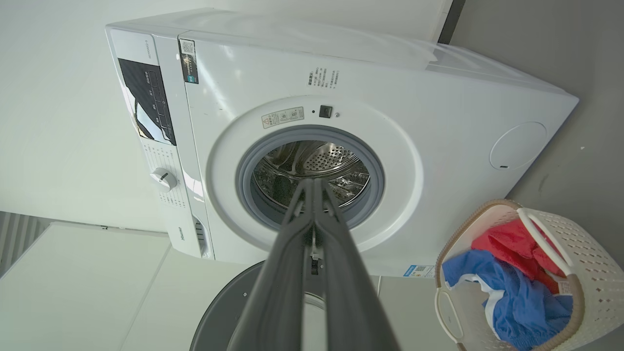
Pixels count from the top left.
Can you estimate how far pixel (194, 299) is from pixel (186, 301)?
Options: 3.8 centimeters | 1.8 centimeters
3.8 centimeters
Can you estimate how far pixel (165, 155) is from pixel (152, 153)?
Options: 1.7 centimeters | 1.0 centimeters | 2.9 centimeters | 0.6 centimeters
2.9 centimeters
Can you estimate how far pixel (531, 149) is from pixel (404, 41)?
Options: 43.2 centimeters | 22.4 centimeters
43.2 centimeters
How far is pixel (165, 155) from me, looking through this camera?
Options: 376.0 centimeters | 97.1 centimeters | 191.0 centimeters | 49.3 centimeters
49.3 centimeters
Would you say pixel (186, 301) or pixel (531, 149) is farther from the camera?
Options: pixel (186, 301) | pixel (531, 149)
pixel (186, 301)
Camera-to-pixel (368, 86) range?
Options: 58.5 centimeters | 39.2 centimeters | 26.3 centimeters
39.2 centimeters
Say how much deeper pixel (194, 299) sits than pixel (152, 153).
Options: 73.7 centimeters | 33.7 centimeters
73.7 centimeters
